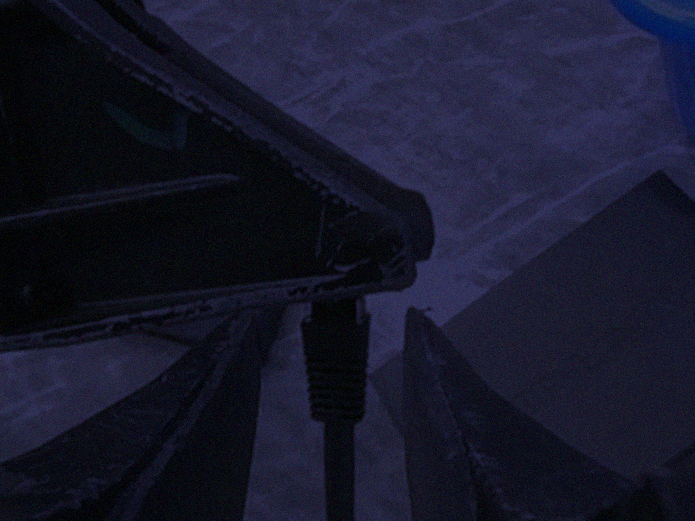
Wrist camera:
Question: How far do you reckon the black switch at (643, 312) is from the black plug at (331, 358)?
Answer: approximately 21.7 cm

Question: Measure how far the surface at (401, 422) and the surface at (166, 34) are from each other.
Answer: approximately 23.6 cm

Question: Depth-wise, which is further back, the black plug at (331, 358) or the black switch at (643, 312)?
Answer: the black switch

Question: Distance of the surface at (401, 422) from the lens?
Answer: approximately 36.9 cm

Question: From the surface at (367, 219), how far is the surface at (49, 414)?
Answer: approximately 32.8 cm

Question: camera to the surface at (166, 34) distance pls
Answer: approximately 17.3 cm

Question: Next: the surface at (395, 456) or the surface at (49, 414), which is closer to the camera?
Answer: the surface at (395, 456)

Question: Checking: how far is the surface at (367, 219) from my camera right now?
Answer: approximately 15.1 cm

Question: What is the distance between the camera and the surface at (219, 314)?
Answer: approximately 15.2 cm

